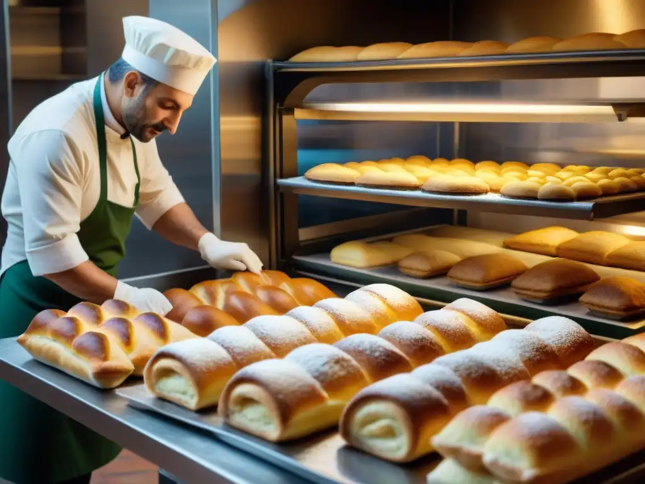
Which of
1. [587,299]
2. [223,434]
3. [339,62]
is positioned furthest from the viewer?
[339,62]

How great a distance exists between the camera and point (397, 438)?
1352 millimetres

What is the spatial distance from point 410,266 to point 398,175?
307 millimetres

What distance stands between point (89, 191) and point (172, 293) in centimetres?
46

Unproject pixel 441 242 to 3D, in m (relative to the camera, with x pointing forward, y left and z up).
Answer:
(2.92, -0.45, 0.00)

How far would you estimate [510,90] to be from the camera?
3250mm

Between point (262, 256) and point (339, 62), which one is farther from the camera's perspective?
point (262, 256)

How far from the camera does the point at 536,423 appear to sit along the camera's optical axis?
4.03 ft

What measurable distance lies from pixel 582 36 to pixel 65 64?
2.79 meters

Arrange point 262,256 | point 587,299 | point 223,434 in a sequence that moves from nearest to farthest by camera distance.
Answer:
1. point 223,434
2. point 587,299
3. point 262,256

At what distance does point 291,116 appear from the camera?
9.55 feet

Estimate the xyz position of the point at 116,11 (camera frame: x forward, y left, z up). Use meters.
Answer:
(3.98, 1.05, 1.18)

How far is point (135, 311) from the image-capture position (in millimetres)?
2012

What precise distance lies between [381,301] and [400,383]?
0.69 m

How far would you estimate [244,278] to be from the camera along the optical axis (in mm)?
2463

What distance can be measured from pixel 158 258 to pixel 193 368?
1.80m

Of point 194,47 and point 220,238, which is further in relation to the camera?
point 220,238

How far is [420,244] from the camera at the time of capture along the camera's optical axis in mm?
2939

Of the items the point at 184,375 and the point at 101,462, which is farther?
the point at 101,462

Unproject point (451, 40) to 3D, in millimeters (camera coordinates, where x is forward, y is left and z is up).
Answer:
(3510, -582, 912)

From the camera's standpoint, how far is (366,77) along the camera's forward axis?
256cm

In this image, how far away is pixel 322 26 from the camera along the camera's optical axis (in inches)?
121

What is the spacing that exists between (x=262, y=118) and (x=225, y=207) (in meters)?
0.36
